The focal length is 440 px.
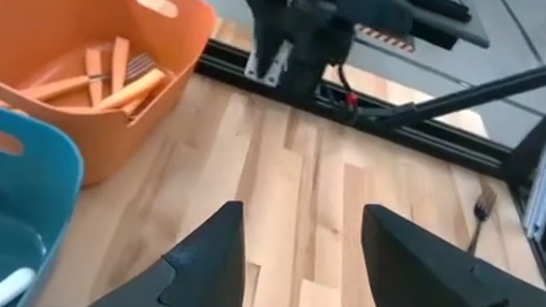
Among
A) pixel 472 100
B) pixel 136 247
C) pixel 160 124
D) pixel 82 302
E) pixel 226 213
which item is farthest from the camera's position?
pixel 472 100

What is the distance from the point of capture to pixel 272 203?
50.0 centimetres

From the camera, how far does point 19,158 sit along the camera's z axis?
339mm

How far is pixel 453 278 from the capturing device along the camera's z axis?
0.225 ft

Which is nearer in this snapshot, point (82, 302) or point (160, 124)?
point (82, 302)

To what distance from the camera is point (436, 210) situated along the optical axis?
1.919 ft

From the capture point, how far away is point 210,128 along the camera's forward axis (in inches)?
21.81

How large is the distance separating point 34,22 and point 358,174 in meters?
0.431

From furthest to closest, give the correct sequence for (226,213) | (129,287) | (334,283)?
(334,283)
(226,213)
(129,287)

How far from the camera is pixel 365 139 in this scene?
645mm

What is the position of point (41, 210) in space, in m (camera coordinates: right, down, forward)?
(-0.196, 0.048, 0.363)

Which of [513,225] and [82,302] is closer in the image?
[82,302]

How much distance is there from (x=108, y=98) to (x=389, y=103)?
0.423 m

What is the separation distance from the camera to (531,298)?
2.47 inches

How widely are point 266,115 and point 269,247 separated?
0.709ft

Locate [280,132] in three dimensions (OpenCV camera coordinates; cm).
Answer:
(1.0, -2.9, 59.5)

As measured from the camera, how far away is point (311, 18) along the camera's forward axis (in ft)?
1.195

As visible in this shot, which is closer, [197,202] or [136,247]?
[136,247]

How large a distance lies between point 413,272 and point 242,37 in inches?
26.73

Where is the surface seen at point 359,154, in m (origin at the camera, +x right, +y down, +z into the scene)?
(0.122, 0.001, 0.616)

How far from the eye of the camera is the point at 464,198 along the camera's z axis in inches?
24.46

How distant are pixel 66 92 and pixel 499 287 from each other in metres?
0.524

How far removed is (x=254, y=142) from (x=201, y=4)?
7.20 inches
